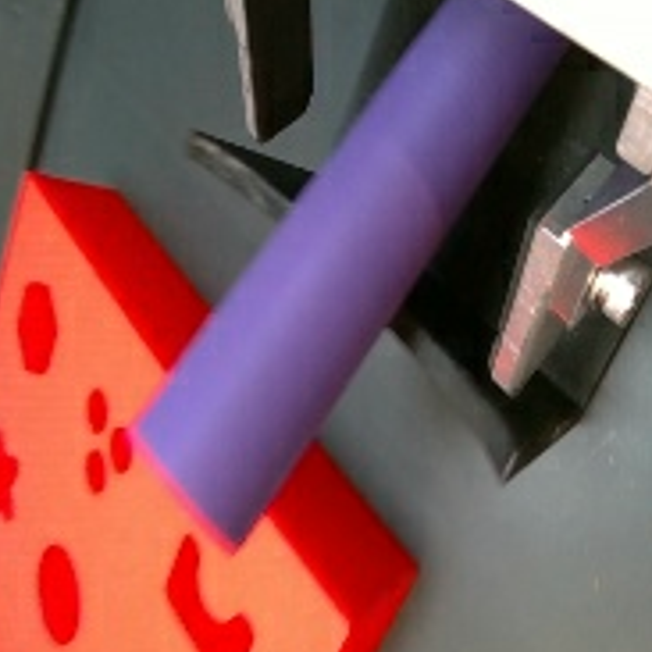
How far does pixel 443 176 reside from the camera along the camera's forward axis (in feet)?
0.44

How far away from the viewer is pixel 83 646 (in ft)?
0.83

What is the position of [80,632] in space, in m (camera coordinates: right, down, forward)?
(-0.112, 0.105, 0.256)

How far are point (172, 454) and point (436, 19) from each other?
0.347 feet

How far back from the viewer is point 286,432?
0.402 feet

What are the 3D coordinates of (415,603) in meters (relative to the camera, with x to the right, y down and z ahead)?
(0.034, 0.080, 0.213)

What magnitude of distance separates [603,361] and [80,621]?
0.771ft

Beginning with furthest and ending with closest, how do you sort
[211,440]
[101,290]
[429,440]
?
[101,290] > [429,440] > [211,440]

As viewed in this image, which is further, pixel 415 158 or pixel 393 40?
pixel 393 40

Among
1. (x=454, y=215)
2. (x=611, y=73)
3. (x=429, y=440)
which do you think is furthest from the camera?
(x=429, y=440)

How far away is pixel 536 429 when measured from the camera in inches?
5.24

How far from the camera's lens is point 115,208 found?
0.991 feet

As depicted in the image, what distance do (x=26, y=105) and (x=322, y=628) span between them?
0.31 meters

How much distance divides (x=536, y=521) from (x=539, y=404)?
0.05 metres

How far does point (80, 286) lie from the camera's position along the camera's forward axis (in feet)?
0.83

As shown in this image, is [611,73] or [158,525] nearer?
[611,73]

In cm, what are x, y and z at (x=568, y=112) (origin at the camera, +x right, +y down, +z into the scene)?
(7.7, -5.1, 17.3)

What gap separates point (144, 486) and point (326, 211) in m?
0.14

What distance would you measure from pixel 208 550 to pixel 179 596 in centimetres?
3.0

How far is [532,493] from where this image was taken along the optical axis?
18.6 centimetres

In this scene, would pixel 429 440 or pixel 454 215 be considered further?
pixel 429 440

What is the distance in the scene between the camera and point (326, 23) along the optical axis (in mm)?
235

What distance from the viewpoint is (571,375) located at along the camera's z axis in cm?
17.2
